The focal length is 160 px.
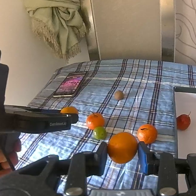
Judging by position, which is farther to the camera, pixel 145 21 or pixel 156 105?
pixel 145 21

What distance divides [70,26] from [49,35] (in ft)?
0.38

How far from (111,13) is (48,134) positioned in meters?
0.52

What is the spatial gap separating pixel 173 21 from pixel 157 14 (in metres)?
0.07

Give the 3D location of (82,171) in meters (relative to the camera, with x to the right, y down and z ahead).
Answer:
(-0.008, 0.035, 0.071)

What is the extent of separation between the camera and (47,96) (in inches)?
19.96

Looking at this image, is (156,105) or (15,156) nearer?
(15,156)

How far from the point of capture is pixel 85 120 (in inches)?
14.77

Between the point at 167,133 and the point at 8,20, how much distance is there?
0.64 m

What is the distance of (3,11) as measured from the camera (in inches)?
18.09

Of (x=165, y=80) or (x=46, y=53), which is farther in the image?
(x=46, y=53)

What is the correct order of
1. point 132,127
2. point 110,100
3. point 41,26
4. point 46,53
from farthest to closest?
point 46,53 → point 41,26 → point 110,100 → point 132,127

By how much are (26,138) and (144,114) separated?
284 millimetres

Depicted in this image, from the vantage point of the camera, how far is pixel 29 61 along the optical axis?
0.63 metres

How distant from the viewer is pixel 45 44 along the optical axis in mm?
686

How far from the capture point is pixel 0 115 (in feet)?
0.48

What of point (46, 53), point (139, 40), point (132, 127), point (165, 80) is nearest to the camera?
point (132, 127)

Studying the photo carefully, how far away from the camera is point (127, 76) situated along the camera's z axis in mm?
513

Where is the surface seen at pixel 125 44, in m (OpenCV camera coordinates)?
(0.114, -0.229, 0.648)

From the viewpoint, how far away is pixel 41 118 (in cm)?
17.3

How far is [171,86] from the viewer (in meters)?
0.43

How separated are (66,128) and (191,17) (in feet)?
2.02

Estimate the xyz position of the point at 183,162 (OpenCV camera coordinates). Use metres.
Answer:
(0.047, 0.037, 0.076)
